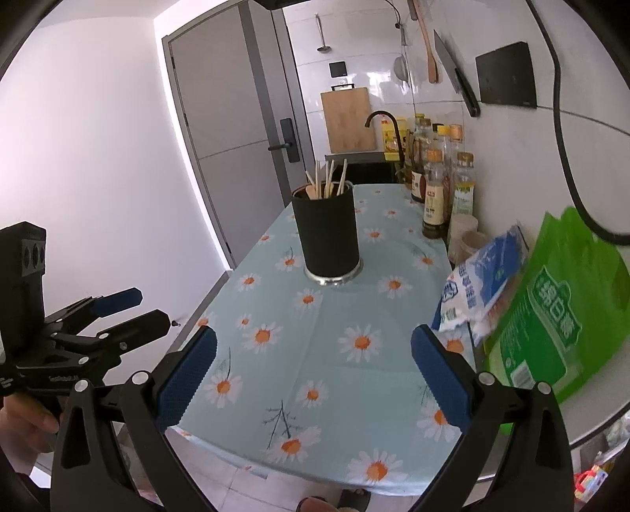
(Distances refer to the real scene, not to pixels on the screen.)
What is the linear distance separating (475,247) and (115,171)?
64.82 inches

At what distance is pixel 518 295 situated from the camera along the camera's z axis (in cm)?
19.7

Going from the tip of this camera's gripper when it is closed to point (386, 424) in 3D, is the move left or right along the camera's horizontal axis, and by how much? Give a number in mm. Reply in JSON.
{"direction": "right", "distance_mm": 84}

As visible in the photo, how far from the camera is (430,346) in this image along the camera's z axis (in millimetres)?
89

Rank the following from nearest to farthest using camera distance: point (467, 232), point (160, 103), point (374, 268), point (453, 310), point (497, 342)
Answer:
point (497, 342) < point (453, 310) < point (467, 232) < point (374, 268) < point (160, 103)

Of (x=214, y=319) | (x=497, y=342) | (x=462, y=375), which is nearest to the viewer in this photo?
(x=462, y=375)

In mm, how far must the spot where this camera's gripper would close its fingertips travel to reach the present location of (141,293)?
196

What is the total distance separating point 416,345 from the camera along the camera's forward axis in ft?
0.34

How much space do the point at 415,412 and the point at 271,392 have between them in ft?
0.60

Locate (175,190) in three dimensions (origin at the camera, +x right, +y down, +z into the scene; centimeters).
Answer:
(-98.4, -50.9, 148.4)

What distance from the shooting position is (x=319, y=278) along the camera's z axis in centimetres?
45.3

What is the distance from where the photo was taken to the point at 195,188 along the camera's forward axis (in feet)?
5.43

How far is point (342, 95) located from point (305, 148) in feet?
1.29

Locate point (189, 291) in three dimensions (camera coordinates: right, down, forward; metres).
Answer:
(-0.943, 0.228, 1.673)

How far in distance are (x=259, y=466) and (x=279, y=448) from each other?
0.04 meters

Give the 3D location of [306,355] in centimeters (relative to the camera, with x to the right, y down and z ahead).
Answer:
(-0.9, 13.4, 32.6)

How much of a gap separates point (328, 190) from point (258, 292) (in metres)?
0.24

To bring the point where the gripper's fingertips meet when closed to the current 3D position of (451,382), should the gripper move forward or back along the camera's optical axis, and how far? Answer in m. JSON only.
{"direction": "back", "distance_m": 0.062}

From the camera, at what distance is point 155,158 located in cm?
126.3

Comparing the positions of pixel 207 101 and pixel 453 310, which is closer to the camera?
pixel 453 310

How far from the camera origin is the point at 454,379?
0.07 m

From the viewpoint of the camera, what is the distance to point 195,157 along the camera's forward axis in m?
1.51

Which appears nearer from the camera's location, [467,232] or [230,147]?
[467,232]

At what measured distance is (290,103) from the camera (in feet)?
3.84

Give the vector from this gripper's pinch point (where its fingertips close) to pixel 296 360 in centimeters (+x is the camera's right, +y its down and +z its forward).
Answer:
(-2.4, 10.3, 19.3)

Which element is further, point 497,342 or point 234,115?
point 234,115

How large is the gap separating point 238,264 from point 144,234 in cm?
90.1
